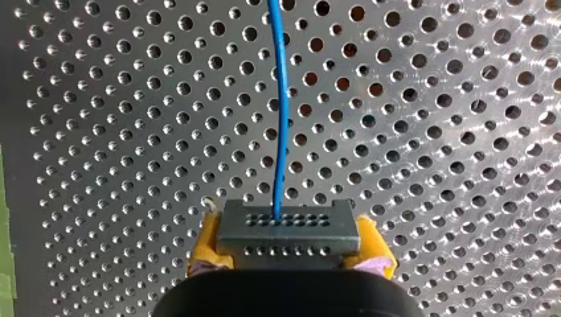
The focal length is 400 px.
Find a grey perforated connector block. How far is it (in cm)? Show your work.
Location: (306, 241)
Opposite edges: (217, 235), (357, 235)
Size in the image = 357 - 217 = 140 px
Actual size ~ 4.1 cm
Depth = focal length * actual size / size in the image = 400 * 4.1 / 140 = 11.7 cm
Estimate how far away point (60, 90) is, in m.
0.27
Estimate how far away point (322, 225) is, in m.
0.12
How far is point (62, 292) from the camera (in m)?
0.35
